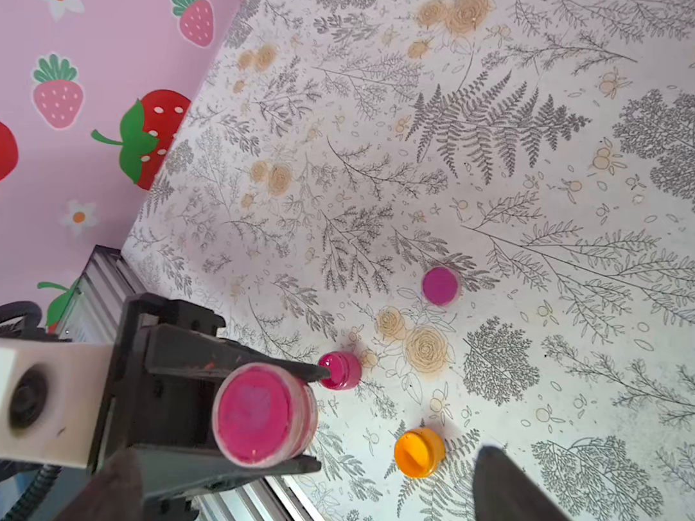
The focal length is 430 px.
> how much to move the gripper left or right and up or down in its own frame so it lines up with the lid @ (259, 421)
left 2 cm and down 3 cm
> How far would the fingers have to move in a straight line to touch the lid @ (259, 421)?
6 cm
